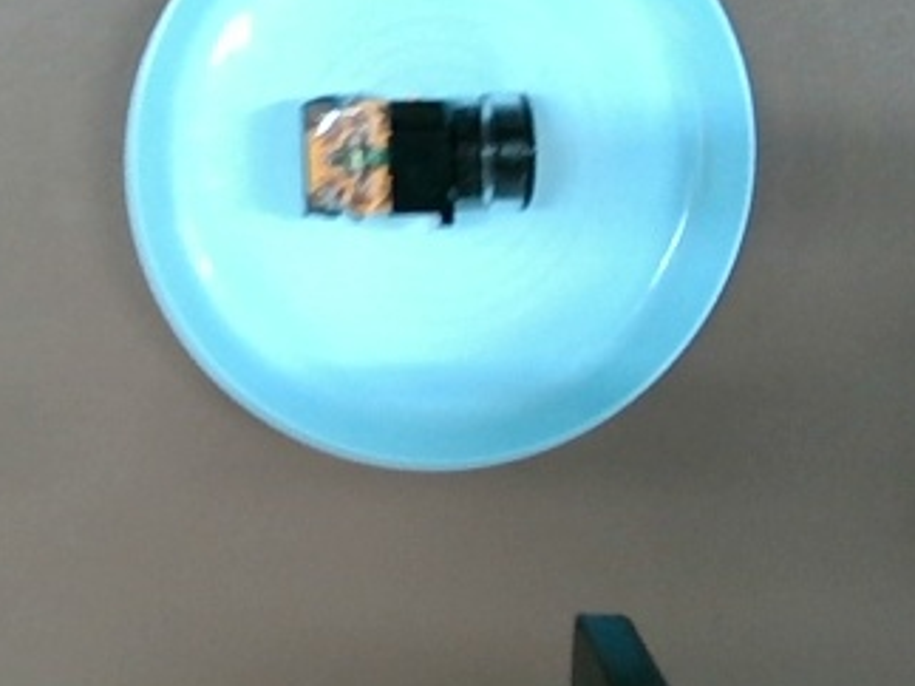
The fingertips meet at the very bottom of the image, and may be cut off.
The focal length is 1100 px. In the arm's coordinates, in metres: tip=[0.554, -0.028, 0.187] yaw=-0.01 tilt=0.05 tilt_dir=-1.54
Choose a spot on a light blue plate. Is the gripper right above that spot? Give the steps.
Light blue plate: at (253, 347)
Spot straight below the gripper: (284, 380)
Gap right in the picture ≈ -0.009 m
Gap up in the picture ≈ 0.010 m
Picture right, in the arm's axes = (cos(yaw), sin(yaw)) = (cos(-0.01), sin(-0.01)) = (1.000, -0.010)
Picture up, in the arm's axes = (-sin(yaw), cos(yaw)) = (0.010, 1.000)
Move = gap right × picture right + gap up × picture up = -0.009 × (1.000, -0.010) + 0.010 × (0.010, 1.000) = (-0.009, 0.010) m
Target = tip + move = (0.554, -0.028) + (-0.009, 0.010) = (0.545, -0.018) m
Length of the move = √((-0.009)² + 0.010²) = 0.013 m
Lined up (within 0.02 m)? 0.013 < 0.02, so yes
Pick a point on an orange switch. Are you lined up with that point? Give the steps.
Orange switch: at (417, 157)
Spot straight below the gripper: (284, 380)
Gap right in the picture ≈ 0.040 m
Gap up in the picture ≈ 0.069 m
Picture right, in the arm's axes = (cos(yaw), sin(yaw)) = (cos(-0.01), sin(-0.01)) = (1.000, -0.010)
Picture up, in the arm's axes = (-sin(yaw), cos(yaw)) = (0.010, 1.000)
Move = gap right × picture right + gap up × picture up = 0.040 × (1.000, -0.010) + 0.069 × (0.010, 1.000) = (0.041, 0.069) m
Target = tip + move = (0.554, -0.028) + (0.041, 0.069) = (0.595, 0.041) m
Length of the move = √(0.041² + 0.069²) = 0.080 m
Lined up (within 0.02 m)? 0.080 ≥ 0.02, so no
